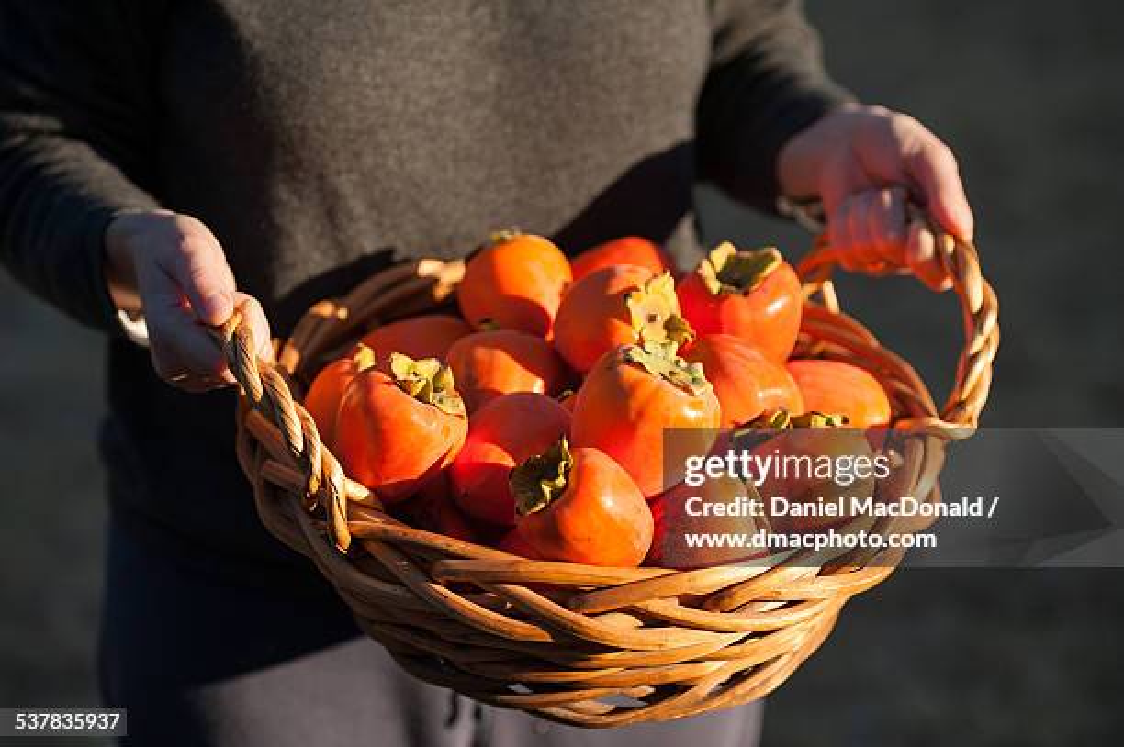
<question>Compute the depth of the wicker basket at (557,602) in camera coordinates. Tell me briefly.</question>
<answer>103.2 centimetres, roughly.</answer>
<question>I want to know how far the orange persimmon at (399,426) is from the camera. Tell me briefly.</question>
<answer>Around 106.8 centimetres.</answer>
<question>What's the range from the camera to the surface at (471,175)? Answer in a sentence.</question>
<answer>It's 128.1 centimetres away.</answer>
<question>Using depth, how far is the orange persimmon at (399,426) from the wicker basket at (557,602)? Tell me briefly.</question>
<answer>Estimated: 12.2 centimetres.</answer>
